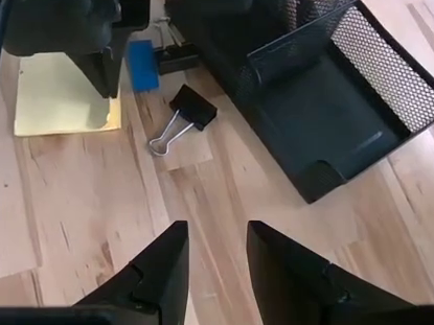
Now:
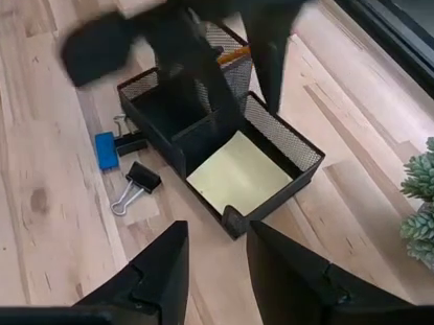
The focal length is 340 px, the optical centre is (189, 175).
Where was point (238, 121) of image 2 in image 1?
[324, 44]
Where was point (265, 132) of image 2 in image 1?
[358, 62]
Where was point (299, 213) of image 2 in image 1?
[392, 177]
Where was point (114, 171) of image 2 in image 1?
[153, 95]
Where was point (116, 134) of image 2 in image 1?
[157, 44]
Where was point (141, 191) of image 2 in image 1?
[190, 127]
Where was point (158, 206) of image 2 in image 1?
[211, 147]
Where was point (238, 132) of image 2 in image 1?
[324, 59]
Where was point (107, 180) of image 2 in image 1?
[143, 106]
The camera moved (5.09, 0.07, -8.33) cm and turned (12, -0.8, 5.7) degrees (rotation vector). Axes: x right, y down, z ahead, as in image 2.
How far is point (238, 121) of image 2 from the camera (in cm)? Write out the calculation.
Match in image 1: (324, 44)
Lens distortion: small
With the camera's turn undone = (324, 44) rotated by (-12, 0.8, -5.7) degrees = (312, 108)
Disparity in x = 312 - 238 = 74 px
Pixels from centre = 312 - 189 = 123 px
Depth = (focal length × move right - pixels from centre × move ahead) / disparity = (340 × 5.09 - 123 × (-8.33)) / 74 = (1730.6 - (-1024.59)) / 74 = 2755.19 / 74 = 37.2 cm
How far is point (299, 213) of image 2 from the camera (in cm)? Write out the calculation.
Match in image 1: (392, 177)
Lens distortion: small
With the camera's turn undone = (392, 177) rotated by (-12, 0.8, -5.7) degrees = (405, 228)
Disparity in x = 405 - 299 = 106 px
Pixels from centre = 405 - 189 = 216 px
Depth = (focal length × move right - pixels from centre × move ahead) / disparity = (340 × 5.09 - 216 × (-8.33)) / 106 = (1730.6 - (-1799.28)) / 106 = 3529.88 / 106 = 33.3 cm
